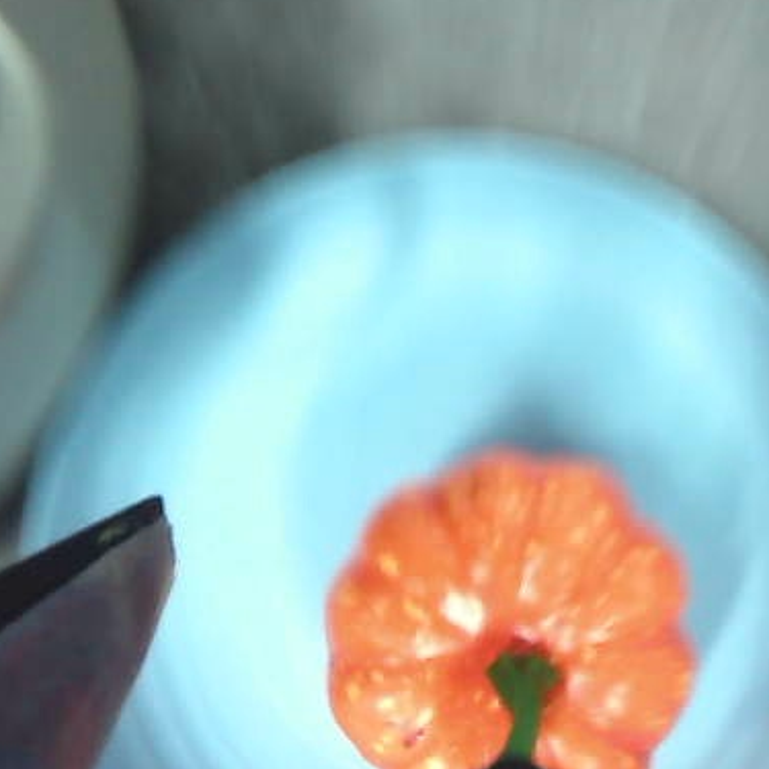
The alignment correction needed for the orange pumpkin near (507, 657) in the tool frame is 2 mm to the right and 51 mm down.
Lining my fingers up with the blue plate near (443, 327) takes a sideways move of 15 mm to the left.
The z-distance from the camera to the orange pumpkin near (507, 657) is 182 mm.
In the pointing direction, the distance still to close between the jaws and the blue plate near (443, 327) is 123 mm.
